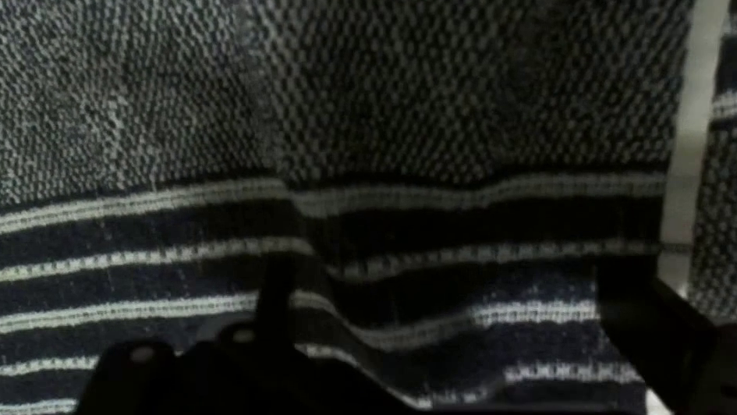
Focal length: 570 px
What distance separates the towel at pixel (79, 88) from the camera? Roughly is fine. Tell me briefly.
Close to 18 centimetres.
what depth is the surface at (39, 168) at
Roughly is fine. Tell me briefly.
The surface at (39, 168) sits about 20 centimetres away.
From this vantage point, how far off is the surface at (44, 101)? Roughly is fine. Tell me briefly.
The depth is 19 centimetres.
What's the depth of the surface at (324, 5) in this frame? Roughly is fine. Tell me briefly.
Somewhere near 14 centimetres.
How far apart are the surface at (44, 101) and the towel at pixel (79, 88) in real space, point to point? Roughly is fine. Tell me briefly.
My estimate is 2 centimetres.
Tell me the distance between the camera and the surface at (549, 267). Roughly is fine. Tell me briefly.
I'd estimate 17 centimetres.
How far from the camera would you say the surface at (546, 44) is? Roughly is fine. Tell me briefly.
About 15 centimetres.
